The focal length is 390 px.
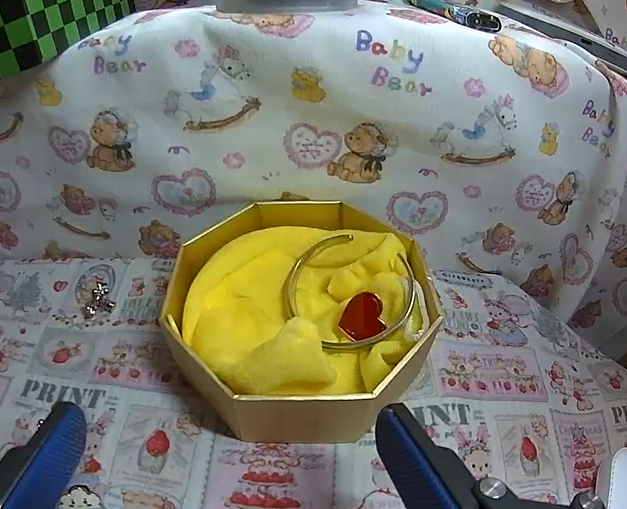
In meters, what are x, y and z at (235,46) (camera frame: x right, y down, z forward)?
(-0.030, -0.093, 0.154)

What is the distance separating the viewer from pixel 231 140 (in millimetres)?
188

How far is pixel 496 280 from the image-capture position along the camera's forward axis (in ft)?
0.791

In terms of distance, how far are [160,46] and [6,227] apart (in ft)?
0.579

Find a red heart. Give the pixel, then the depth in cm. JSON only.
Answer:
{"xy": [360, 312], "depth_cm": 17.2}

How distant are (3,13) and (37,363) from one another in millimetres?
183

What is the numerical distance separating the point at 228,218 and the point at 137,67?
0.091 m

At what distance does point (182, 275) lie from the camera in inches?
6.84

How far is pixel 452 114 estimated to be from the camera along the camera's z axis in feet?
0.560

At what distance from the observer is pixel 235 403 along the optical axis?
127 millimetres

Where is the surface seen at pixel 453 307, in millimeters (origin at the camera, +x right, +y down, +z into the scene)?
(82, 28, 215)

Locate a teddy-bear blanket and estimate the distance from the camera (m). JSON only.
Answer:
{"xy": [299, 123], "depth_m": 0.184}

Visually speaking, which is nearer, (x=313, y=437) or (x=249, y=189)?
(x=313, y=437)

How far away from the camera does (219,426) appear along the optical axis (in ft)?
0.506

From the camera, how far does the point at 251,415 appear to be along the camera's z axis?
13.3 centimetres

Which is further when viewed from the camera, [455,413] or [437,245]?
[437,245]

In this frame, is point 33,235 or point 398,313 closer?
point 398,313

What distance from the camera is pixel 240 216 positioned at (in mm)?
205

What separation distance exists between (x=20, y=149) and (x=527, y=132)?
27.8cm
